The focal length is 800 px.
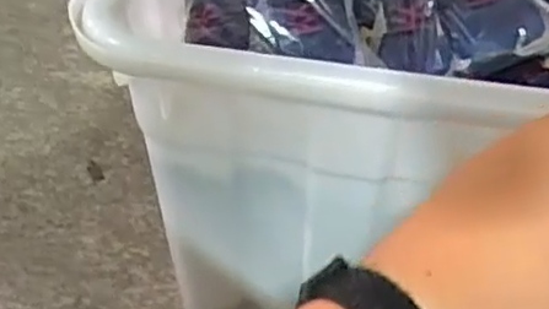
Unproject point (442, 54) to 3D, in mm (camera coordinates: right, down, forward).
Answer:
(169, -102, 836)

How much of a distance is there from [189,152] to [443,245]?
498 millimetres

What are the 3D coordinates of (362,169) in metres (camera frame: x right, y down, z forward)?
(0.079, 0.014, 0.737)

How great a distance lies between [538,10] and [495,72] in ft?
0.260

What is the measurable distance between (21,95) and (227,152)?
0.942 m

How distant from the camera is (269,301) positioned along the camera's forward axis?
0.947m

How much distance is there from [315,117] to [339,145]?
44 mm

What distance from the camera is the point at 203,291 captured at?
969 millimetres

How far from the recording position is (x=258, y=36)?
880 mm

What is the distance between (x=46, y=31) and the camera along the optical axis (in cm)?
165.7

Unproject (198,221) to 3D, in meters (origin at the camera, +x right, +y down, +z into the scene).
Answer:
(-0.083, 0.073, 0.871)

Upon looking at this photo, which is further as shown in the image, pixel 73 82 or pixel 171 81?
pixel 73 82

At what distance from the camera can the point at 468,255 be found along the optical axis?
30.1 cm

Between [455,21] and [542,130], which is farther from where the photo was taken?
[455,21]

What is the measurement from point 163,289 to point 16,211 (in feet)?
1.013

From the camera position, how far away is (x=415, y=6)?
898mm

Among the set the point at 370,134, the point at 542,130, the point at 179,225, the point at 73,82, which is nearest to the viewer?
the point at 542,130

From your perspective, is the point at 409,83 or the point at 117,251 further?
the point at 117,251

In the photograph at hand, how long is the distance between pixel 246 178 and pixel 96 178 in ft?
2.288

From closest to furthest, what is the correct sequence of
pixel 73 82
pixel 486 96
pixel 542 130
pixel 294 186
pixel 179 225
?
1. pixel 542 130
2. pixel 486 96
3. pixel 294 186
4. pixel 179 225
5. pixel 73 82

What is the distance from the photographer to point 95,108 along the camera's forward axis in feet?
5.081

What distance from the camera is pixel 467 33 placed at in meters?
0.833

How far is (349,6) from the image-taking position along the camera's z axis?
0.978 m
